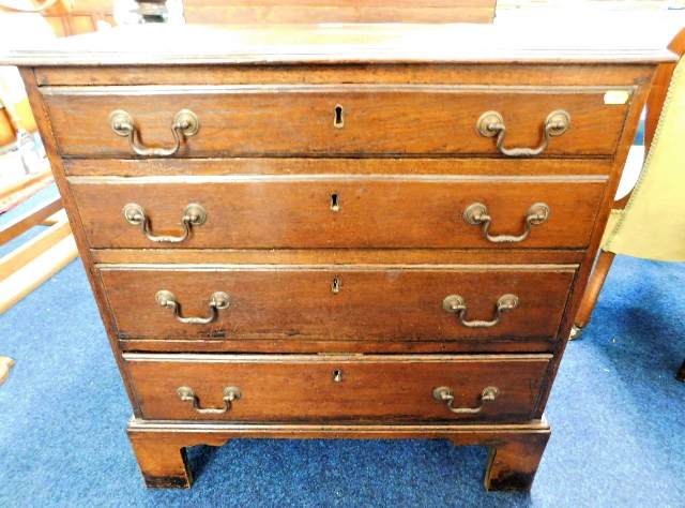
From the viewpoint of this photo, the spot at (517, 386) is 101 cm away.
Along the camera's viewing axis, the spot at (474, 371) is 100 cm out.
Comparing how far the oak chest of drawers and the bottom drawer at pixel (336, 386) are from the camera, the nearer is the oak chest of drawers.
